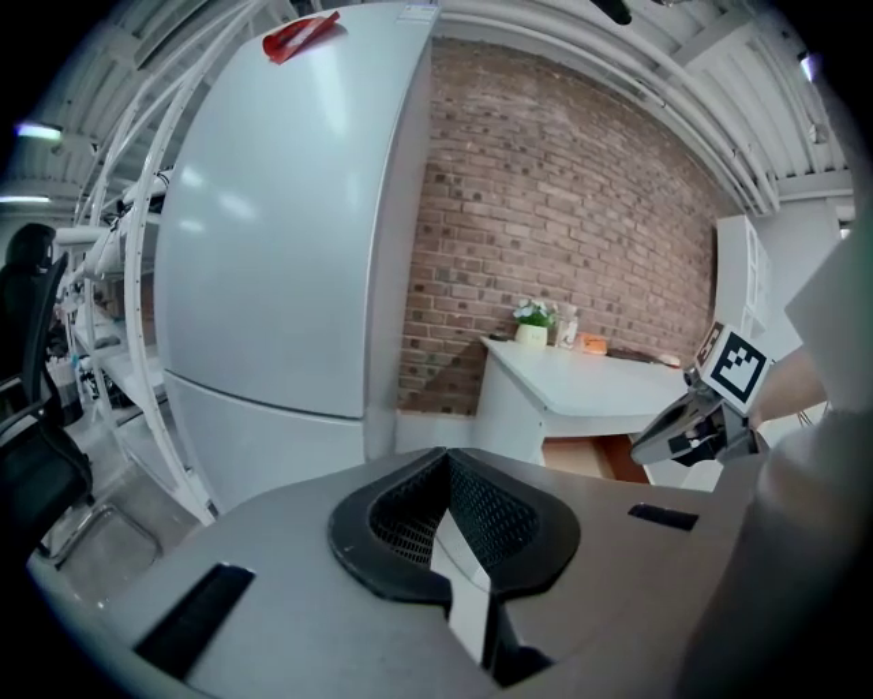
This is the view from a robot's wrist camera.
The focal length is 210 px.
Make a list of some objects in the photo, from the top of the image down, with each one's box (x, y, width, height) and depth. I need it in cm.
green potted plant: [513, 299, 42, 48]; 75.6 cm
orange box: [577, 333, 30, 22]; 78.7 cm

